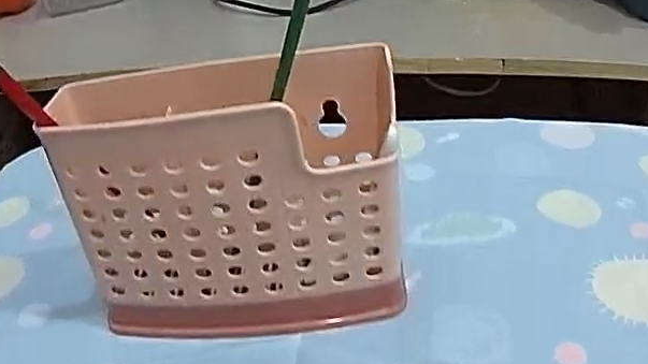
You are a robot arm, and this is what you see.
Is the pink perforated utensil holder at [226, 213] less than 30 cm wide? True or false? True
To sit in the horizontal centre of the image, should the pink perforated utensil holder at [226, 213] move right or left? Right
